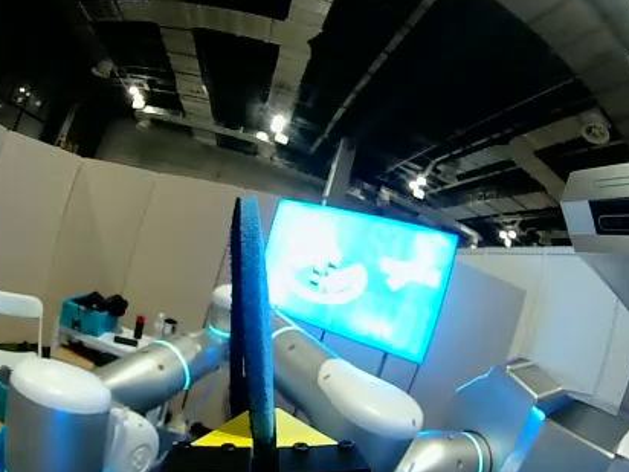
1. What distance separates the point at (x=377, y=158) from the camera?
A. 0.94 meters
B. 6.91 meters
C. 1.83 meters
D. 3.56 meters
B
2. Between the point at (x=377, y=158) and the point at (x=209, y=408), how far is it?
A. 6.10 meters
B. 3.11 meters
A
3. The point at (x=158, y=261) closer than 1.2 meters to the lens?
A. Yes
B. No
B
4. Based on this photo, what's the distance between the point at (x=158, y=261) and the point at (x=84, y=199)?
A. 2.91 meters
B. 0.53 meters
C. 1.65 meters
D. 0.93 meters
D
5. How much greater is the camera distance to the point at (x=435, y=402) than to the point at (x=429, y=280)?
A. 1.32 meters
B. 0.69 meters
B
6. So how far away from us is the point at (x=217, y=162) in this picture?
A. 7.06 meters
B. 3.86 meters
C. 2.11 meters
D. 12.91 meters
A
